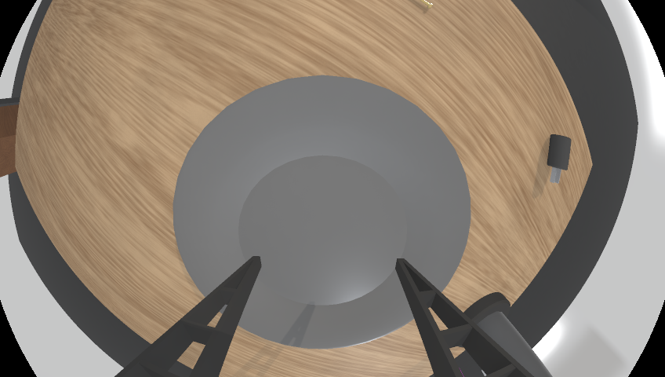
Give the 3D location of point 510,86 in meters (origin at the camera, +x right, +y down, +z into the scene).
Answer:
(0.162, -0.092, 0.137)

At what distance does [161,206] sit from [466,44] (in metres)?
0.289

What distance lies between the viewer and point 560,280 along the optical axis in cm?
128.4

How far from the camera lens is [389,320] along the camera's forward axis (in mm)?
171

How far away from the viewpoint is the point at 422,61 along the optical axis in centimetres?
13.1

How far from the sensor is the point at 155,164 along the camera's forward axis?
13.7 cm

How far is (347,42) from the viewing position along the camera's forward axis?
125mm

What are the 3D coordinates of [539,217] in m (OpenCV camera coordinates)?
(0.251, 0.036, 0.178)

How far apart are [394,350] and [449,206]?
0.201 metres

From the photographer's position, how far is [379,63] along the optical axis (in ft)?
0.427

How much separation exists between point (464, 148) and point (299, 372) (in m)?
0.322

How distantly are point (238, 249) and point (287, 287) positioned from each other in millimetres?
53

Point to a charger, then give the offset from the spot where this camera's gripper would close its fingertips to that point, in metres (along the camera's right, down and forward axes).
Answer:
(558, 155), offset (0.236, -0.073, 0.030)

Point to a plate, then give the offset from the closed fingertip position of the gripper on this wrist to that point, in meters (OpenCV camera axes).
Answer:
[321, 208], offset (-0.005, -0.025, 0.044)

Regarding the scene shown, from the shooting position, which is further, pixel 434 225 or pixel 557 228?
pixel 557 228

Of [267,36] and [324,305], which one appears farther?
[324,305]

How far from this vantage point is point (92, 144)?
0.405 feet

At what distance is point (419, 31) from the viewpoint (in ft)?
0.406
